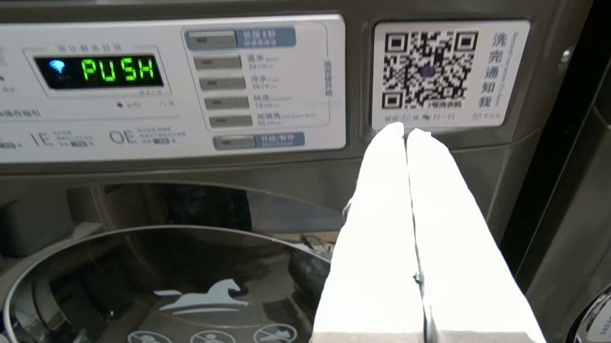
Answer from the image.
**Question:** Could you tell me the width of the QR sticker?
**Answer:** 10.0 cm.

